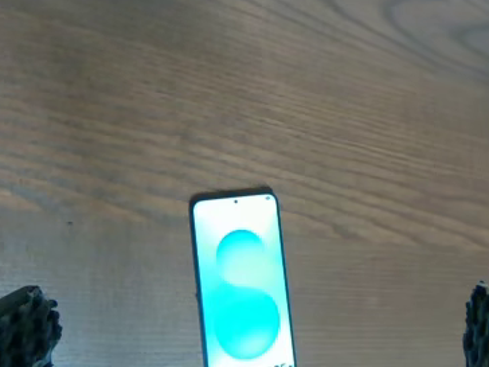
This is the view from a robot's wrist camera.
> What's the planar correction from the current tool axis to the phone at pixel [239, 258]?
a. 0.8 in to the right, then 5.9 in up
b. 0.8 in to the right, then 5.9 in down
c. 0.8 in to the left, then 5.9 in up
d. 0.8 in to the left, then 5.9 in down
d.
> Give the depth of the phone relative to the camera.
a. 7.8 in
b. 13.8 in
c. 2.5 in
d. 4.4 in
b.
